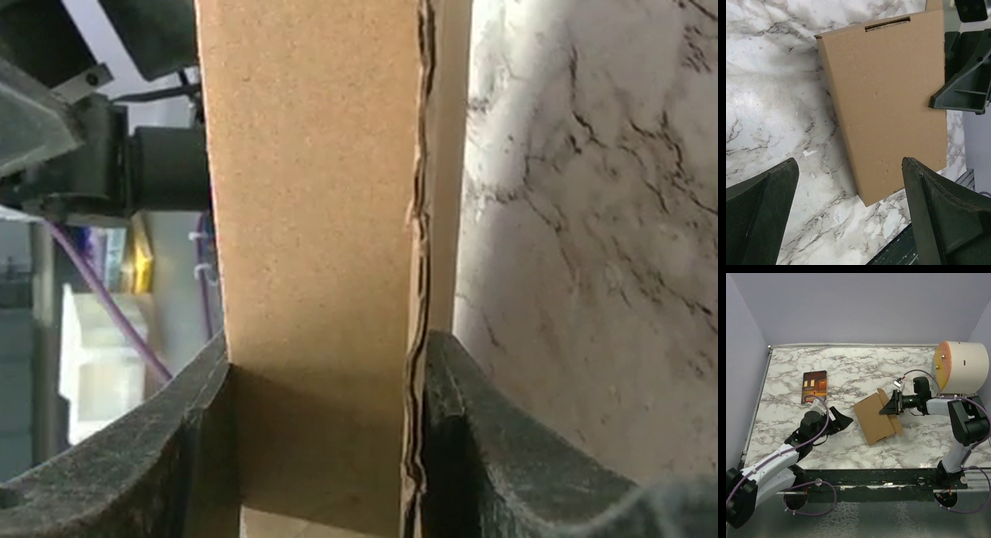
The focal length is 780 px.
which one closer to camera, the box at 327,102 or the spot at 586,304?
box at 327,102
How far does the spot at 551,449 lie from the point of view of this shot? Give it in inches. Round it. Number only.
3
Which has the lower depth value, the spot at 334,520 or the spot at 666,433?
spot at 334,520
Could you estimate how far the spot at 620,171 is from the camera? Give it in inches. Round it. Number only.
8
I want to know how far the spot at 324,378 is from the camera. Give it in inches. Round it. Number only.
5
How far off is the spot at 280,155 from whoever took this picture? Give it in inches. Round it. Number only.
4
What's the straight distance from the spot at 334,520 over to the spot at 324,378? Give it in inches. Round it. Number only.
1
